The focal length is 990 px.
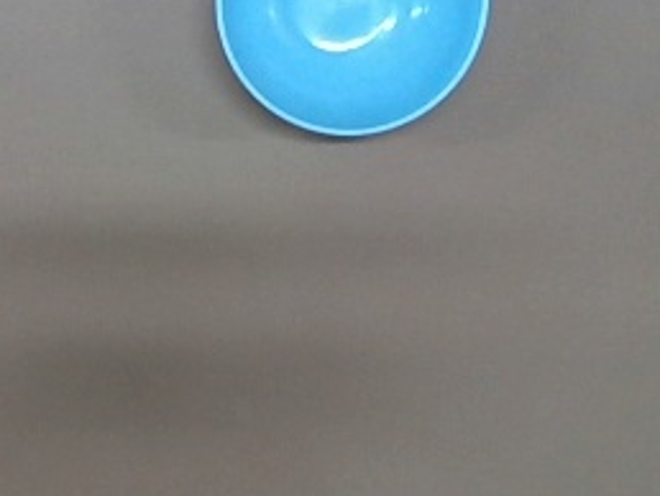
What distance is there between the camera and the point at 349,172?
1.838ft

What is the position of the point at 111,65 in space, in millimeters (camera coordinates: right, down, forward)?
(-119, -100, 528)

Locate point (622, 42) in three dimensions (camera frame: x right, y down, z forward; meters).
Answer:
(0.158, -0.113, 0.562)

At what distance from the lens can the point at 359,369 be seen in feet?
1.93

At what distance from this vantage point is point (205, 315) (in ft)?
1.87

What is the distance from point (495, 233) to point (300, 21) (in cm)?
16.4

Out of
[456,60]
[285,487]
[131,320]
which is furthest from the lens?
[285,487]

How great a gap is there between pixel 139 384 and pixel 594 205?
27.8cm

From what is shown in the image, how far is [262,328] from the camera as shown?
1.888 feet

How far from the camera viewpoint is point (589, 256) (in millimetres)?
590

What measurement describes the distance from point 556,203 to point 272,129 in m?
0.17

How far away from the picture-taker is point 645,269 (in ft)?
1.96

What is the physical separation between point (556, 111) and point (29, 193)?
296mm

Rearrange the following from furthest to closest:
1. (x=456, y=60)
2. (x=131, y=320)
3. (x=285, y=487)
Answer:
1. (x=285, y=487)
2. (x=131, y=320)
3. (x=456, y=60)

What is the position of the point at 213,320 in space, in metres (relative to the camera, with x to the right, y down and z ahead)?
(-0.068, 0.042, 0.571)

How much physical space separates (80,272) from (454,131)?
224mm

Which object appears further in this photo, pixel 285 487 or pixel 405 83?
pixel 285 487

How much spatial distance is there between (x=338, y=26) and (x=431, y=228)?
126mm

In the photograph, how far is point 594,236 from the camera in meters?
0.59

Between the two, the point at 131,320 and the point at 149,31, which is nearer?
the point at 149,31

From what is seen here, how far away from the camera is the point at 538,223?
0.58 m

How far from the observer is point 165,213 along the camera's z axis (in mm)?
552
